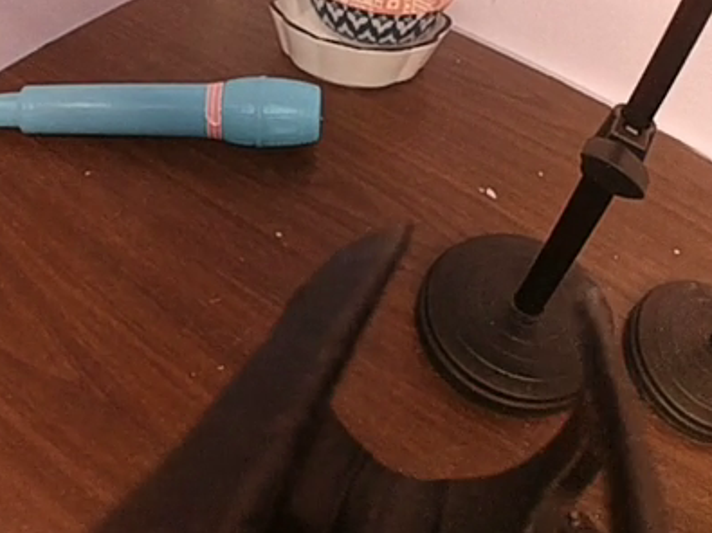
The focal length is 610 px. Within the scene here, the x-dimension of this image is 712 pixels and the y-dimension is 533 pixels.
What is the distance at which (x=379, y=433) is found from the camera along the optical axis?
0.923 ft

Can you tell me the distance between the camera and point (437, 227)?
14.47 inches

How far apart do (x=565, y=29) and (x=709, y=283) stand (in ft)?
0.871

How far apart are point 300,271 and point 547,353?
0.138 m

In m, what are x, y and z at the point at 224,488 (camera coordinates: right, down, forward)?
(-0.058, 0.098, 0.255)

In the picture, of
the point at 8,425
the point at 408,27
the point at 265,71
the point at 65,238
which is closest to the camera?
the point at 8,425

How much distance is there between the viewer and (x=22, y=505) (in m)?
0.232

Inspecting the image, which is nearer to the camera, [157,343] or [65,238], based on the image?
[157,343]

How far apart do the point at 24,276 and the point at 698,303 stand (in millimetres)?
390

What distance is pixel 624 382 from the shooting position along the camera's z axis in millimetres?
310

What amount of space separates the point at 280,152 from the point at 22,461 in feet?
0.798

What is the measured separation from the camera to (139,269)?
31.9 cm

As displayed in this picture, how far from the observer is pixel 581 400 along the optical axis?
29.7 centimetres

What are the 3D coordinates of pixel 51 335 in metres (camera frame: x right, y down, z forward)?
(-0.156, 0.037, 0.286)

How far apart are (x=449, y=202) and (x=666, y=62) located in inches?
7.97

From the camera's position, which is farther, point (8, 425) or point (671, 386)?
point (671, 386)

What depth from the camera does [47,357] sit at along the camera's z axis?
27.9 cm

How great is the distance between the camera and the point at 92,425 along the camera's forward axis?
0.860 ft

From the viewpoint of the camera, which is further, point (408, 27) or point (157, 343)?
point (408, 27)

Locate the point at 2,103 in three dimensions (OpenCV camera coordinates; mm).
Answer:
(-237, -103, 352)

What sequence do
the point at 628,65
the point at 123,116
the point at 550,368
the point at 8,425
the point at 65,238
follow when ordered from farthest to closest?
the point at 628,65
the point at 123,116
the point at 65,238
the point at 550,368
the point at 8,425

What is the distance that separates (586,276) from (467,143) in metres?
0.135

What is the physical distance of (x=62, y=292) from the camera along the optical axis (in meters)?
0.302
